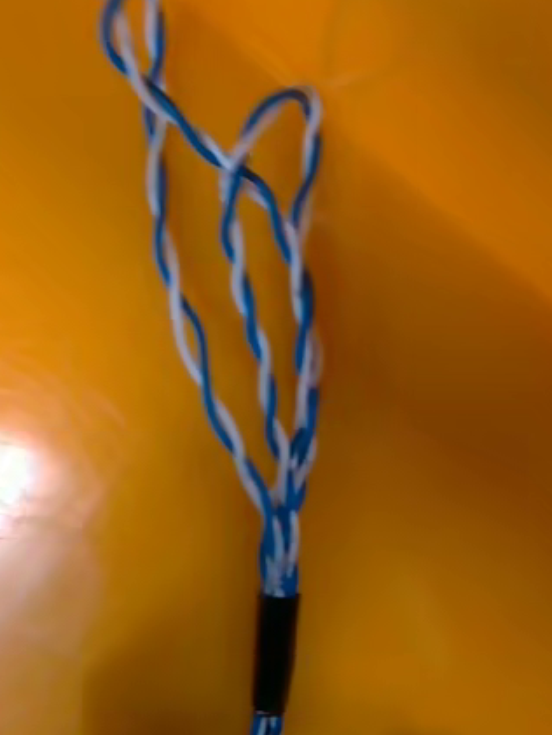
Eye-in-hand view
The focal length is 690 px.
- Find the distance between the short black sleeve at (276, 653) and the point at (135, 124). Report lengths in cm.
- I'd say 7 cm.
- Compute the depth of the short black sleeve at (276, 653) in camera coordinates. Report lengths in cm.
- Looks like 10 cm.
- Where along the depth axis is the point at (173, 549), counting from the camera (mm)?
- The point at (173, 549) sits about 97 mm away.
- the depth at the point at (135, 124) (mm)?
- Depth: 88 mm.
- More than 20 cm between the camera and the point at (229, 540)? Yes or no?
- no
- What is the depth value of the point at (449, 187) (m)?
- Looks like 0.09 m.
